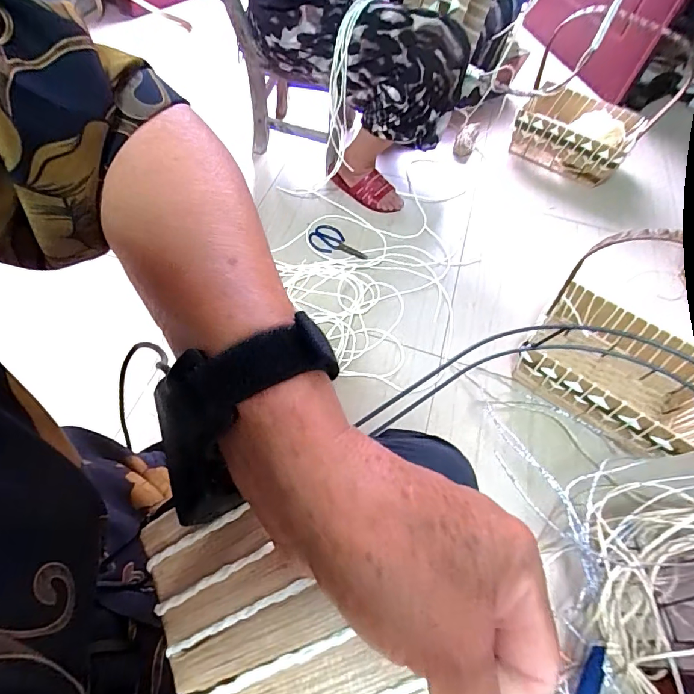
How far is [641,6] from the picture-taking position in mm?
1550

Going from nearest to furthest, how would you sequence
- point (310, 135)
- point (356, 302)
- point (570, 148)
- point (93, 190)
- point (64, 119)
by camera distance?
point (64, 119) < point (93, 190) < point (356, 302) < point (310, 135) < point (570, 148)

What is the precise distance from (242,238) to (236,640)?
0.173m

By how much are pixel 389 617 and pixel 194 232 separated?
0.507 feet

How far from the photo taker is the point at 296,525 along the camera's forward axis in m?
0.143

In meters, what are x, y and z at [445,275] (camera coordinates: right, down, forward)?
(0.263, -0.194, 1.167)

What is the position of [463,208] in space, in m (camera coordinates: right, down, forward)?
(0.359, -0.434, 1.340)

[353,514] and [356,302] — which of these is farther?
[356,302]

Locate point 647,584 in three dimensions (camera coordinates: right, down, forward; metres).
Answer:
(0.433, 0.341, 0.678)

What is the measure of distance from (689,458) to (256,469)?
107.5cm

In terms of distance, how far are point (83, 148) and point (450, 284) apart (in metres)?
1.067

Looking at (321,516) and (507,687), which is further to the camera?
(507,687)

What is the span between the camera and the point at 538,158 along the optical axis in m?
1.482

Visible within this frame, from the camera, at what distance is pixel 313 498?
0.139 metres

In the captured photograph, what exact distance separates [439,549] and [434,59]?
39.58 inches

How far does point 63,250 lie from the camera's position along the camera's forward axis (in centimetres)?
20.0

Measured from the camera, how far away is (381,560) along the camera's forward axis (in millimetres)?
132

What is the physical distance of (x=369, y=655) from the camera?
0.591 feet

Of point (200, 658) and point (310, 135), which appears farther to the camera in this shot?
point (310, 135)

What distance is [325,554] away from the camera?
13.6cm

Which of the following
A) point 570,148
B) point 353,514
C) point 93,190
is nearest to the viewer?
point 353,514

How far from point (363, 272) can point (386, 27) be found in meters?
0.549

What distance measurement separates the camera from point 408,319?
1.080 meters
